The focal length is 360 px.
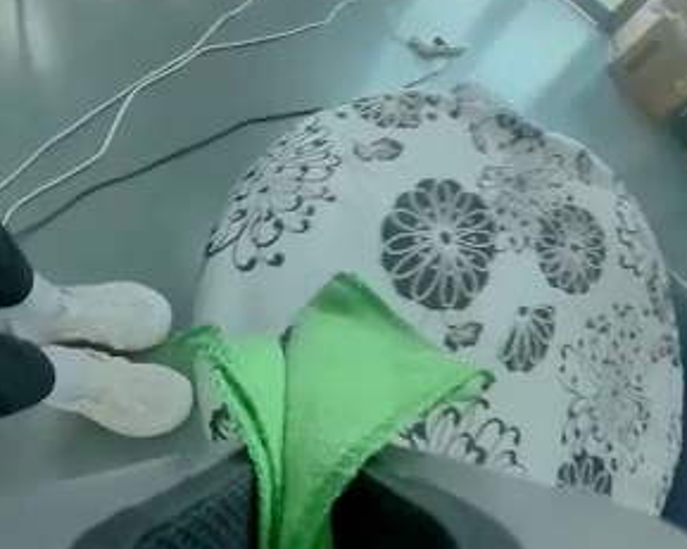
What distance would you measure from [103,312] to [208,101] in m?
0.542

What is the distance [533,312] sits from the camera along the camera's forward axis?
240 mm

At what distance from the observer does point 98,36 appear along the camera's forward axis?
70.8cm

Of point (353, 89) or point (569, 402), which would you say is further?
point (353, 89)

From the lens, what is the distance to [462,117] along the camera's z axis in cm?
28.5

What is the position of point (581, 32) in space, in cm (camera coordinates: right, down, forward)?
(159.2, -154.7, 186.0)

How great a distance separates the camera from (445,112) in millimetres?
281

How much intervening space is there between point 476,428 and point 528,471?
5.0cm

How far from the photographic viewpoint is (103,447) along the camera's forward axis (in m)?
0.471

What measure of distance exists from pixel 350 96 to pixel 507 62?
32.95 inches

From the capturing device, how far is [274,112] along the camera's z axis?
791mm

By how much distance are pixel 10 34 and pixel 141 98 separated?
0.527m

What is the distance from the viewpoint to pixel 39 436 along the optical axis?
441mm

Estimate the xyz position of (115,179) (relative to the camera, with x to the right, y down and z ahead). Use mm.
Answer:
(-451, -189, 611)

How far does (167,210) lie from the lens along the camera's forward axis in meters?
0.629

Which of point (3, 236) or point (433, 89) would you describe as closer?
point (3, 236)

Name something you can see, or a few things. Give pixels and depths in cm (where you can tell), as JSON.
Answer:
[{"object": "seat", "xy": [495, 267], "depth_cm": 24.5}, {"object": "green cloth", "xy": [317, 400]}]

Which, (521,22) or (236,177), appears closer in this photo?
(236,177)
